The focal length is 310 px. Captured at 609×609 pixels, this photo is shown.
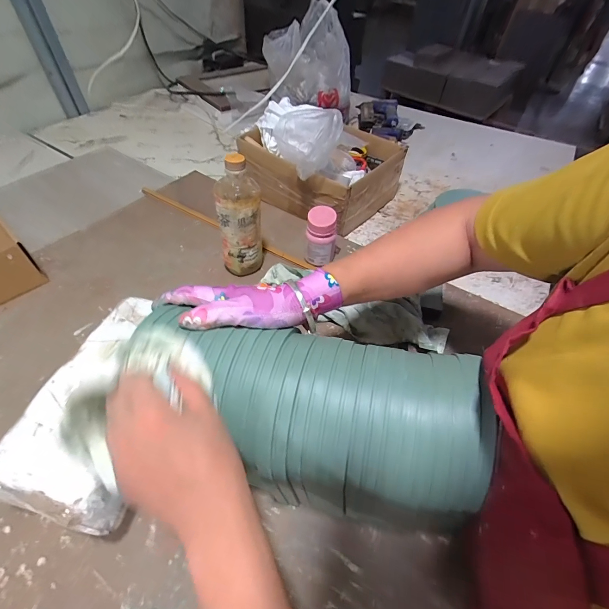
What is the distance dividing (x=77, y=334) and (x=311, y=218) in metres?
0.418

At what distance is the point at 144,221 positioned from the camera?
66.4cm

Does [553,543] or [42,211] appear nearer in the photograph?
[553,543]

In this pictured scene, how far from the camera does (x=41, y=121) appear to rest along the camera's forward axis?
0.971 m

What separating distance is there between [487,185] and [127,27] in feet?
4.044

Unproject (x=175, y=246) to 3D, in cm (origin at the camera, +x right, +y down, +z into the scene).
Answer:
(-25.7, -11.6, 62.8)

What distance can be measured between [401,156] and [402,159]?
0.012m

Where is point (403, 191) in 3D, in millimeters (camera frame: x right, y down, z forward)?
(259, -296, 824)

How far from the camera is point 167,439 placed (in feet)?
0.681

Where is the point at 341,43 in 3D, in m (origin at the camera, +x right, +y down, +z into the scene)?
(0.105, -0.744, 0.898)

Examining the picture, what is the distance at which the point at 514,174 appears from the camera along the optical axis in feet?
3.062

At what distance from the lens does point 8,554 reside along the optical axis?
31.9cm

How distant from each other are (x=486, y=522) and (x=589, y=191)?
0.818 ft

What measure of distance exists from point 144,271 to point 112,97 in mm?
887

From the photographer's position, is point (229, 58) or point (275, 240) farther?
point (229, 58)

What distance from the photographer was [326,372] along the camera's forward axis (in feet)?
0.987

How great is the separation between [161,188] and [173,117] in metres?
0.449

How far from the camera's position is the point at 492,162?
93.4 centimetres

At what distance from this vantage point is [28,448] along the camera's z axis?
11.18 inches

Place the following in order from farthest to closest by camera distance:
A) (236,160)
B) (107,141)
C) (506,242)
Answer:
(107,141), (236,160), (506,242)

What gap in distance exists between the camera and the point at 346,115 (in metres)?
0.984

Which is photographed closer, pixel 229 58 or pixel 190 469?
pixel 190 469

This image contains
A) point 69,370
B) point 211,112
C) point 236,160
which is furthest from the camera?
point 211,112
